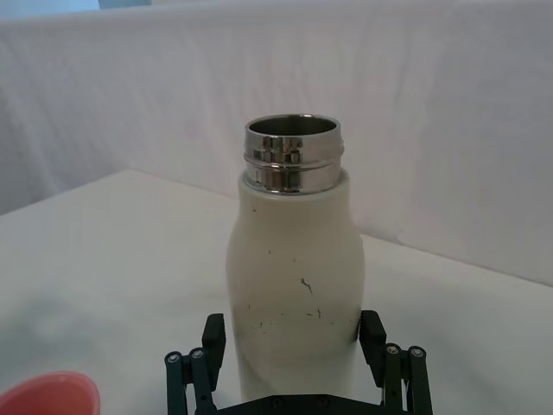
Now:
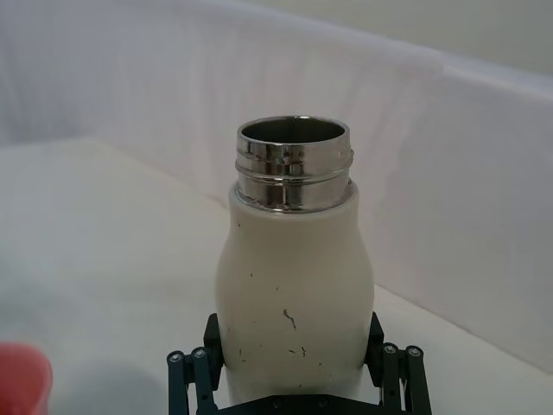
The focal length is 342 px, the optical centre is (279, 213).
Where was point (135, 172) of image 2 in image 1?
[167, 194]
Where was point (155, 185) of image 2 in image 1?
[188, 202]
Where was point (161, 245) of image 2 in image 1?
[200, 257]
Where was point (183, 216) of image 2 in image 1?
[218, 226]
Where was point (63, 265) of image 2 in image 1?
[111, 294]
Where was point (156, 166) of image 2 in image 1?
[186, 183]
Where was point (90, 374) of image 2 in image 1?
[146, 395]
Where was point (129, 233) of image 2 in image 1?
[168, 253]
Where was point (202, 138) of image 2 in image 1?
[221, 146]
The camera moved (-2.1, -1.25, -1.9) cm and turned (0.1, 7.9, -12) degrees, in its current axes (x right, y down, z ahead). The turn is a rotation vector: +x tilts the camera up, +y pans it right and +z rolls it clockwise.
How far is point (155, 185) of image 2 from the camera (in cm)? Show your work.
Match in image 1: (188, 202)
Lens distortion: small
With the camera's turn undone = (188, 202) rotated by (-0.1, -7.9, 12) degrees = (140, 177)
Parallax in x = 140 - 155 = -15 px
Pixels from centre = 140 - 279 = -139 px
Depth = (focal length × move right - pixels from centre × move ahead) / parallax = (342 × (-2.1) - (-139) × (-1.9)) / (-15) = (-718.2 - 264.1) / (-15) = -982.3 / (-15) = 65.5 cm
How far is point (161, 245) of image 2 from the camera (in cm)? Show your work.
Match in image 1: (200, 257)
Lens distortion: small
With the camera's turn undone = (200, 257) rotated by (-0.1, -7.9, 12) degrees = (141, 236)
Parallax in x = 141 - 161 = -20 px
Pixels from centre = 141 - 279 = -138 px
Depth = (focal length × move right - pixels from centre × move ahead) / parallax = (342 × (-2.1) - (-138) × (-1.9)) / (-20) = (-718.2 - 262.2) / (-20) = -980.4 / (-20) = 49.0 cm
